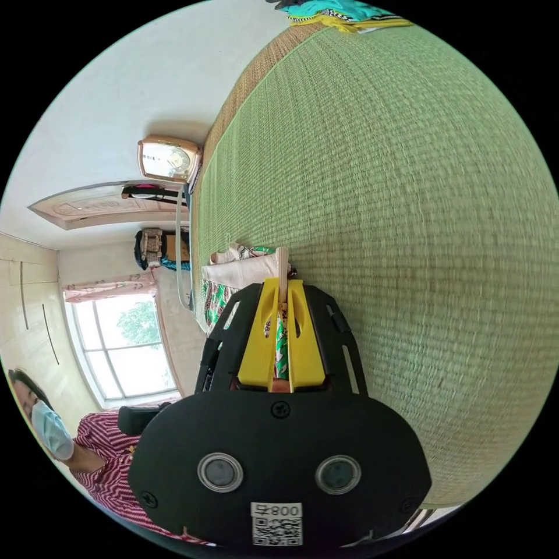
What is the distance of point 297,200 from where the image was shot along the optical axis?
0.151m

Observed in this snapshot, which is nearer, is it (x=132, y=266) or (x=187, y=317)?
(x=132, y=266)

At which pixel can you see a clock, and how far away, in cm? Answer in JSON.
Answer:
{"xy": [169, 158], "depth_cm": 54.4}

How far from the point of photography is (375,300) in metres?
0.099

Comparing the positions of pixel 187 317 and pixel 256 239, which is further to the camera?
pixel 187 317

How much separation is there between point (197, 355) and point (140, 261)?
183.4 centimetres

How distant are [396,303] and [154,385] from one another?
3.608m

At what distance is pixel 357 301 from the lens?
0.111 metres

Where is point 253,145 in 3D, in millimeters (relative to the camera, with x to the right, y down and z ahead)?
(-40, -235, 211)

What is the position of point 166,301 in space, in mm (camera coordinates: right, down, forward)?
(-1731, 238, 2195)

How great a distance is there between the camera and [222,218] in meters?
0.354

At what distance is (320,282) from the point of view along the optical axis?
0.139 meters

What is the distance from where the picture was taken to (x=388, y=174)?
0.252ft

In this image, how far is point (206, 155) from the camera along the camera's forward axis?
1.643 feet

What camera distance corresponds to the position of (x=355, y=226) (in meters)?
0.105

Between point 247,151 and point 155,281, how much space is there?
100.86 inches

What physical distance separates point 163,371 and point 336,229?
3362mm

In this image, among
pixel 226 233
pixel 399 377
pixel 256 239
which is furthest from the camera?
pixel 226 233

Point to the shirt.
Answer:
(233, 273)
